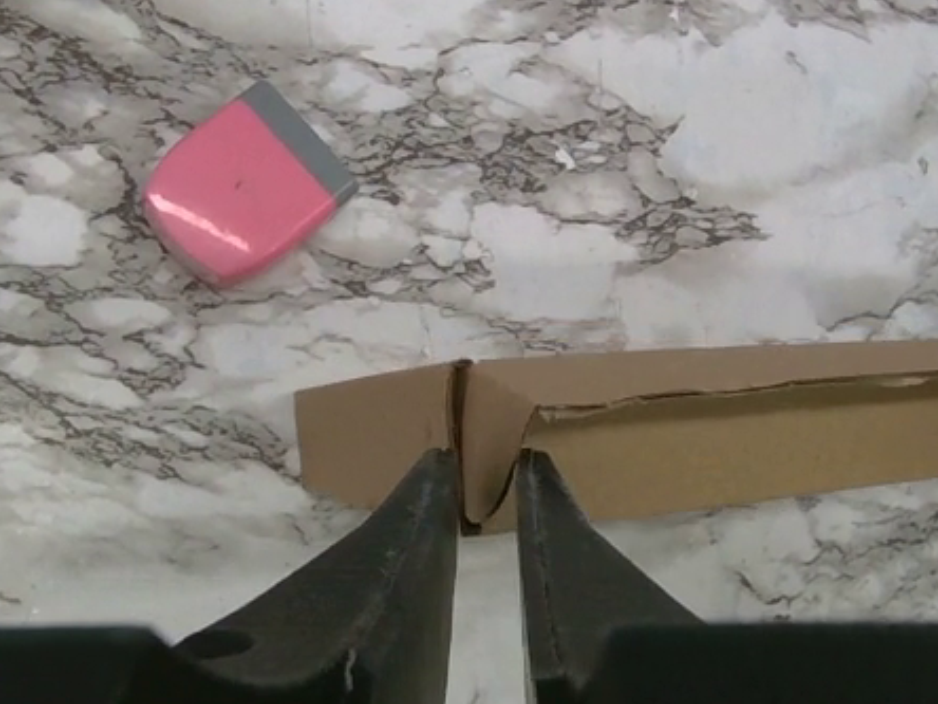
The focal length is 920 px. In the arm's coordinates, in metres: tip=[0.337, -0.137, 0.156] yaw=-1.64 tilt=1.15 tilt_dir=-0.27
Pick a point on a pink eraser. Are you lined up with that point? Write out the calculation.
Pink eraser: pixel (250, 182)
Where the gripper would land if lowered vertically: (305, 515)
Gap right in the image ≈ -0.026 m
Gap up in the image ≈ 0.091 m
Image right, in the arm's axes = (cos(yaw), sin(yaw)) = (cos(-1.64), sin(-1.64)) = (-0.069, -0.998)
Image up, in the arm's axes = (-sin(yaw), cos(yaw)) = (0.998, -0.069)
Move = gap right · image right + gap up · image up = -0.026 · (-0.069, -0.998) + 0.091 · (0.998, -0.069) = (0.093, 0.020) m
Target = tip + move = (0.337, -0.137) + (0.093, 0.020) = (0.430, -0.117) m
Distance to move = √(0.093² + 0.020²) = 0.095 m
Lined up (within 0.02 m)? 0.095 ≥ 0.02, so no
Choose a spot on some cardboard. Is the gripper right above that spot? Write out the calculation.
Cardboard: pixel (674, 428)
Where the gripper would land if lowered vertically: (305, 515)
Gap right in the image ≈ 0.050 m
Gap up in the image ≈ 0.013 m
Image right, in the arm's axes = (cos(yaw), sin(yaw)) = (cos(-1.64), sin(-1.64)) = (-0.069, -0.998)
Image up, in the arm's axes = (-sin(yaw), cos(yaw)) = (0.998, -0.069)
Move = gap right · image right + gap up · image up = 0.050 · (-0.069, -0.998) + 0.013 · (0.998, -0.069) = (0.010, -0.051) m
Target = tip + move = (0.337, -0.137) + (0.010, -0.051) = (0.347, -0.188) m
Distance to move = √(0.010² + (-0.051)²) = 0.052 m
Lined up (within 0.02 m)? 0.052 ≥ 0.02, so no
